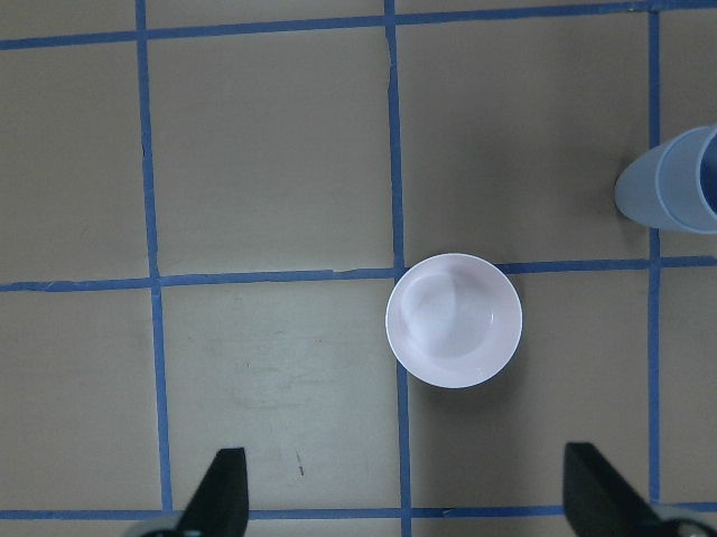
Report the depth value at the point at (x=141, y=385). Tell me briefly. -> The point at (x=141, y=385) has a depth from the camera of 20.5 in.
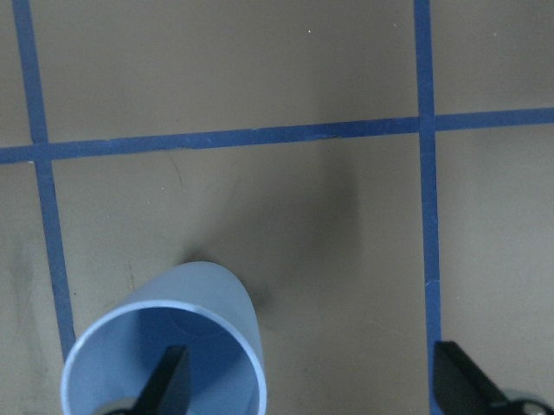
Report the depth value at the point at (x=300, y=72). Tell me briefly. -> The point at (x=300, y=72) has a depth from the camera of 9.4 in.
